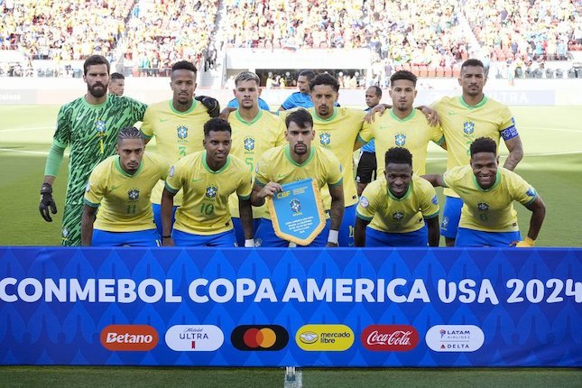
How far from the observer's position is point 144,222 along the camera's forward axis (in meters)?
6.77

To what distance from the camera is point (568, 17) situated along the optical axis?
42.6 m

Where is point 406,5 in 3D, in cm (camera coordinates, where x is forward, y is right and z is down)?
(4475, 690, -1123)

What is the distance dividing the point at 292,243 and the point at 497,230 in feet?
6.33

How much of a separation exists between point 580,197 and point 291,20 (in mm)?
32847

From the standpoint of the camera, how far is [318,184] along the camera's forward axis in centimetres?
662

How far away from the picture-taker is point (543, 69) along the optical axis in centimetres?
3656

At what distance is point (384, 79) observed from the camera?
37.1 meters

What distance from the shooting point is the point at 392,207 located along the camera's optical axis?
657 cm

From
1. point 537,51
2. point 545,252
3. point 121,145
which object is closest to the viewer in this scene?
point 545,252

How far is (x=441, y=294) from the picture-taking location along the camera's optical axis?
5438mm

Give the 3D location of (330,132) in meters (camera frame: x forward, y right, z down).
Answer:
(7.35, 0.39, -0.61)

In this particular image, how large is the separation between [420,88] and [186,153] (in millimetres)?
29373

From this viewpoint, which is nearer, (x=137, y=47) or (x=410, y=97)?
(x=410, y=97)

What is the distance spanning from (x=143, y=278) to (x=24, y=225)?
606cm

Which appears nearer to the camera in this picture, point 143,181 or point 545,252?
point 545,252

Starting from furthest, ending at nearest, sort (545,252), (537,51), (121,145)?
(537,51), (121,145), (545,252)

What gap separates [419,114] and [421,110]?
0.07m

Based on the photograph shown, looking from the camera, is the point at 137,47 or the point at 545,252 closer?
the point at 545,252

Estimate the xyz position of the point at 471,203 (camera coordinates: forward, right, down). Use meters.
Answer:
(6.71, 1.62, 0.08)

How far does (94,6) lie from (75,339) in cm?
4329

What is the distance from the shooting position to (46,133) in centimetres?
2330

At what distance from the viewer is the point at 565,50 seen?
3928 centimetres
